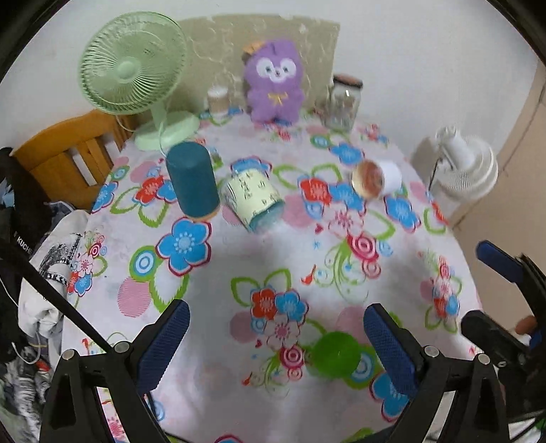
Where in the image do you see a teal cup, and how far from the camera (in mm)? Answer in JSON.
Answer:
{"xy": [192, 179], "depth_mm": 251}

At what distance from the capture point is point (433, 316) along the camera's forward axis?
23.4 centimetres

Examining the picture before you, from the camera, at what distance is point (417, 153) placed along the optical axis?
0.743m

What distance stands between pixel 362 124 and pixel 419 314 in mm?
528

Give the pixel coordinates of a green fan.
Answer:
(133, 69)

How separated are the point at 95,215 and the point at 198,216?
22.8cm

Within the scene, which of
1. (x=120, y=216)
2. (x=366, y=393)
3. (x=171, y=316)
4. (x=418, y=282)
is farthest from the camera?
(x=120, y=216)

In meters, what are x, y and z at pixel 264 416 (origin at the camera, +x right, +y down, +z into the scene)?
(-0.010, 0.207, 0.163)

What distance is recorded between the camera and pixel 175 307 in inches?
3.74

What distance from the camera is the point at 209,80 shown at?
47.3cm

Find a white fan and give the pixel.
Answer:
[465,163]

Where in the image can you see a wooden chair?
[70, 149]

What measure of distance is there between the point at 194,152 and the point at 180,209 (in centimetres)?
11.4

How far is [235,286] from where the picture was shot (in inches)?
10.16

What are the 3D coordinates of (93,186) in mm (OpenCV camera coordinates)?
(-670, -150, 605)

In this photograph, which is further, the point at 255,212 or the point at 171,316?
the point at 255,212

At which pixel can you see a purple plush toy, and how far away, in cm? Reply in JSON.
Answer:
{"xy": [275, 82], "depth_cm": 42.6}

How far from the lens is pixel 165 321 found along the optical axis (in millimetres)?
83

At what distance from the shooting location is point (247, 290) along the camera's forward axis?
0.255m

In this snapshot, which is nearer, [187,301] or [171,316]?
[171,316]

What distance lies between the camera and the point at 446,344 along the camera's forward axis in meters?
0.205

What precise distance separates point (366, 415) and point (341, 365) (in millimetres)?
98

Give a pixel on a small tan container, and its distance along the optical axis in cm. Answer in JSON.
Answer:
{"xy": [218, 99], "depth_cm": 48.0}
